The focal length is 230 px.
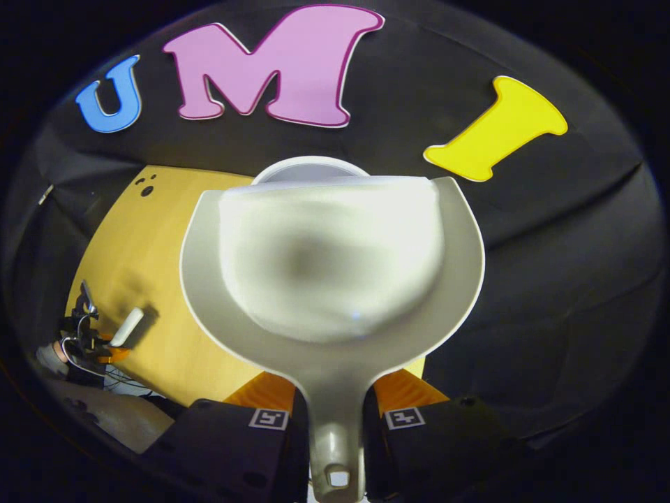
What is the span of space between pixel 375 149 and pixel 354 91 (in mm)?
156

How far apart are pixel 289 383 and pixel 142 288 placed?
61.6cm

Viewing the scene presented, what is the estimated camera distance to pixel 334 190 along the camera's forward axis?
0.560 ft

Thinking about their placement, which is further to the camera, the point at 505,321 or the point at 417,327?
the point at 505,321

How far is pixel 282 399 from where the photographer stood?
8.3 cm

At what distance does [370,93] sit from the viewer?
0.263 meters

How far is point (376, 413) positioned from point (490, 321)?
0.740 meters

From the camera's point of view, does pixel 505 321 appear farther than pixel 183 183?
No

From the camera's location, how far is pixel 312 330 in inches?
5.93

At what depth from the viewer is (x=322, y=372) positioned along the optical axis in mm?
108

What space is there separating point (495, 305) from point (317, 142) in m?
0.746

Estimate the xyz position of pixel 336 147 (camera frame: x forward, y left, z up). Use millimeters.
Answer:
(424, -3, 247)

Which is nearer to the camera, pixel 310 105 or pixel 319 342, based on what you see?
pixel 319 342

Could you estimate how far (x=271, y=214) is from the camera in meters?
0.176

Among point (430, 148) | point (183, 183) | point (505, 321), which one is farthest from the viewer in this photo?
point (183, 183)

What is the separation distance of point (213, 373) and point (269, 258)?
0.452m

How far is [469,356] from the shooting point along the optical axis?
0.608 meters

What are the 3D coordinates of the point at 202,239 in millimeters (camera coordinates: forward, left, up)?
(155, 104, 12)

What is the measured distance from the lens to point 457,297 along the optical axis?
0.417ft

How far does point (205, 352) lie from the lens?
0.414 m

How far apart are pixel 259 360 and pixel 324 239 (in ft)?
0.360

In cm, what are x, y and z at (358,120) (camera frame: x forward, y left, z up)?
(33.3, -4.2, 26.4)

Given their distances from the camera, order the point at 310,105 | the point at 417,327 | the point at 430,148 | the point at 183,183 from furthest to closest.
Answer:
the point at 183,183, the point at 430,148, the point at 310,105, the point at 417,327
